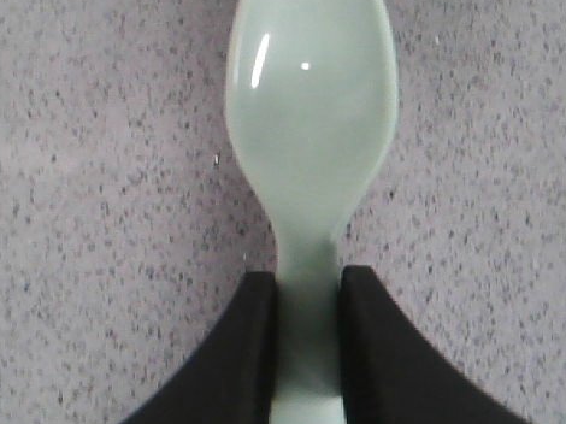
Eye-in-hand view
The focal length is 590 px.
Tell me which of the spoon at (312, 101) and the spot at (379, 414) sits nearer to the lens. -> spot at (379, 414)
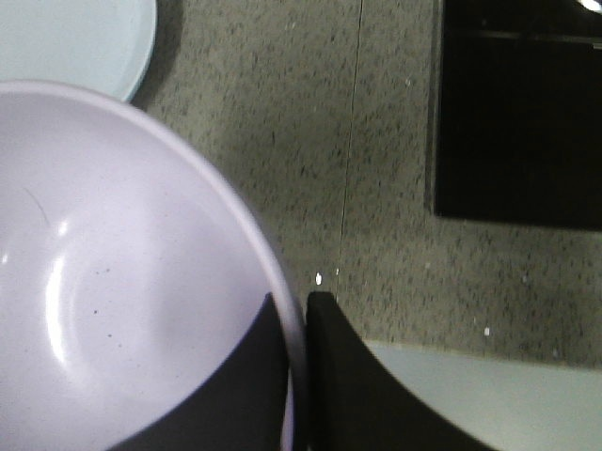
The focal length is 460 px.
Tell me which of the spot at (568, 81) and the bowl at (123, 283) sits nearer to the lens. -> bowl at (123, 283)
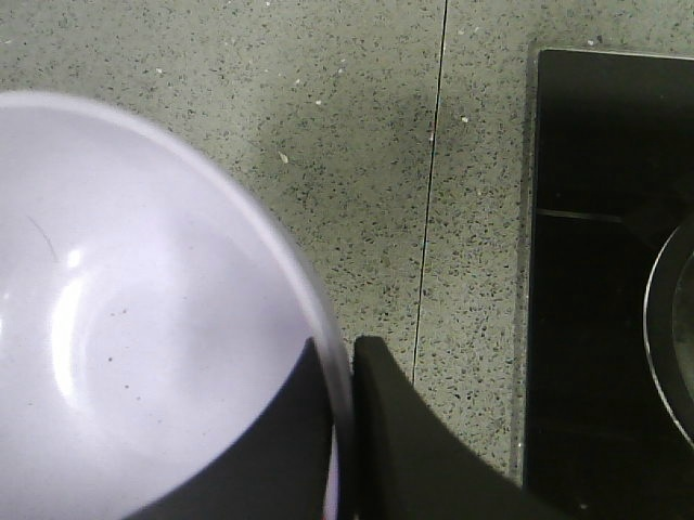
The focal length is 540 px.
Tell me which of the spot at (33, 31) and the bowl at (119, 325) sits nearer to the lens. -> bowl at (119, 325)
